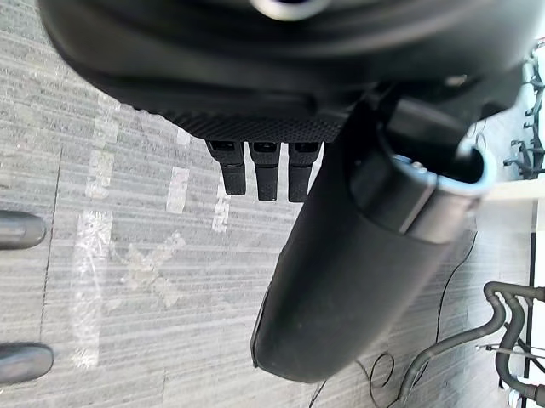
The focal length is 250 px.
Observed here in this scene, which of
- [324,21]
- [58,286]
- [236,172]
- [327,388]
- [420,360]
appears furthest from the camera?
[420,360]

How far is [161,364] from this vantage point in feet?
1.95

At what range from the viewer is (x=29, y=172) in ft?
1.46

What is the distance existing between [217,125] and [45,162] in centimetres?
56.9

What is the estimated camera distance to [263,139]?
0.09 m

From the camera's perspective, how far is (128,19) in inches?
1.47

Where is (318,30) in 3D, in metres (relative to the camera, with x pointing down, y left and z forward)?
(-0.027, -0.005, 0.037)

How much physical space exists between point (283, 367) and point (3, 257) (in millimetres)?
605

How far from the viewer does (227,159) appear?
0.13m

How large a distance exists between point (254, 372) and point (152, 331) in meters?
0.32

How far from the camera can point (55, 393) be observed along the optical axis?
475 millimetres

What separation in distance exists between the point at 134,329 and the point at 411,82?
68.8cm

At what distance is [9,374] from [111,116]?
1.639ft

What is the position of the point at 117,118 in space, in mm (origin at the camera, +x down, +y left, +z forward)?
(-205, 346, 527)

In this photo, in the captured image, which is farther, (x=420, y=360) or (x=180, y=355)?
(x=420, y=360)

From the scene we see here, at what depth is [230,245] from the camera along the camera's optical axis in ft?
2.30

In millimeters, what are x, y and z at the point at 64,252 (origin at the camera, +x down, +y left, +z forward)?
(68, 425, 487)

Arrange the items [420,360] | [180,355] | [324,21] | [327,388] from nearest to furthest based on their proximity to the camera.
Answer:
[324,21] → [180,355] → [327,388] → [420,360]

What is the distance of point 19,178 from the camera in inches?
17.21

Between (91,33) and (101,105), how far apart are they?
609 mm

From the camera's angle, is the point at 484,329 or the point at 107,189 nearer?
the point at 107,189

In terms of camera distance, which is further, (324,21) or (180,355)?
(180,355)

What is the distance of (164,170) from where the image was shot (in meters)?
0.59
